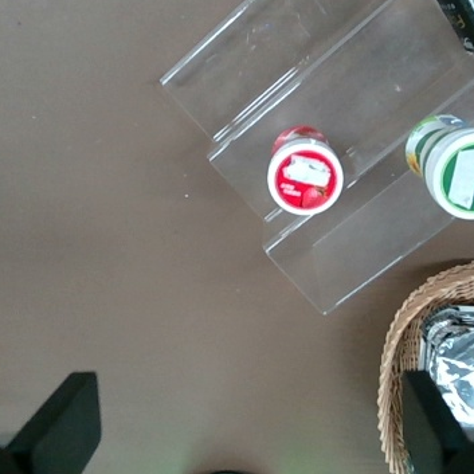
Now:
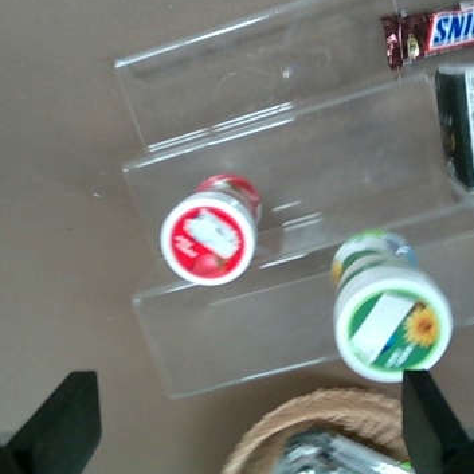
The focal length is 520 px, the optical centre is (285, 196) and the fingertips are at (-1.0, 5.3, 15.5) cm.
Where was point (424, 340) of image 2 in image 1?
out of view
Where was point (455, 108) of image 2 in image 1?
out of view
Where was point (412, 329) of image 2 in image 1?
out of view
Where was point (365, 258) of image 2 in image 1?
[432, 138]
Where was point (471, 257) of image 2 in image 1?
out of view
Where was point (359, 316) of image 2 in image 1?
[447, 177]
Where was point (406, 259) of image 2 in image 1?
[463, 125]
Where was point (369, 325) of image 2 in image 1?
[457, 180]
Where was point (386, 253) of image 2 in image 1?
[445, 127]
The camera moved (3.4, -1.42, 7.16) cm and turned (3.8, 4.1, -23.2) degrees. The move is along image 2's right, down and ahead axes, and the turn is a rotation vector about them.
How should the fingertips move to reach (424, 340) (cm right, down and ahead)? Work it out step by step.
Match in image 1: out of view, so can't triangulate
Depth by eye ≈ 24.6 cm
Right of the camera = (x - centre x) * depth / focal length = (424 - 285) * 24.6 / 520 = 6.6 cm
Down from the camera = (y - centre y) * depth / focal length = (340 - 196) * 24.6 / 520 = 6.8 cm
From the fingertips = (right, down, depth) - fingertips = (6.6, 6.8, 24.6) - (-1.0, 5.3, 15.5) = (7.6, 1.5, 9.1) cm
Would closing now pinch that exact spot? no
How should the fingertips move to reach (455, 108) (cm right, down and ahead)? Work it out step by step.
Match in image 1: out of view, so can't triangulate
Depth by eye ≈ 31.8 cm
Right of the camera ≈ 10.5 cm
Down from the camera ≈ -5.5 cm
From the fingertips = (right, down, depth) - fingertips = (10.5, -5.5, 31.8) - (-1.0, 5.3, 15.5) = (11.5, -10.8, 16.3) cm
Would closing now pinch that exact spot? no
